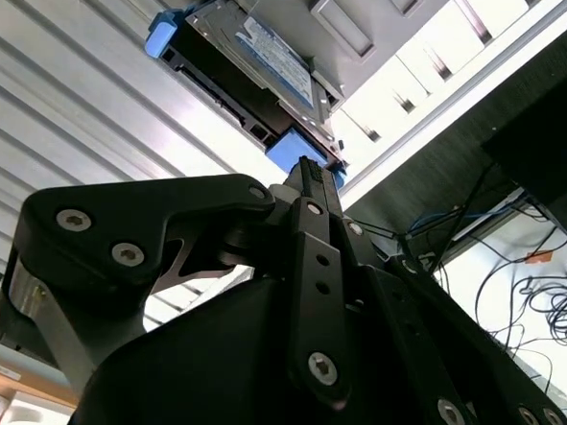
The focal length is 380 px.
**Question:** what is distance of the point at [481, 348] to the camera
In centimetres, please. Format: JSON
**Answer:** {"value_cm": 9.1}

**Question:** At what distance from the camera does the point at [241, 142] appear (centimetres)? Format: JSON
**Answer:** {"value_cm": 36.0}

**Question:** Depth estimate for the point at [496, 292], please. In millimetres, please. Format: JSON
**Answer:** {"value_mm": 1423}

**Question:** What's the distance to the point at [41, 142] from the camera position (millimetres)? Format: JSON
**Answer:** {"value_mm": 359}

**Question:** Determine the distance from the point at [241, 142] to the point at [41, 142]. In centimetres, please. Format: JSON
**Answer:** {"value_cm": 19.1}

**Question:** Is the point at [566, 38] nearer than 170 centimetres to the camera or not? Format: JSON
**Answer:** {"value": true}

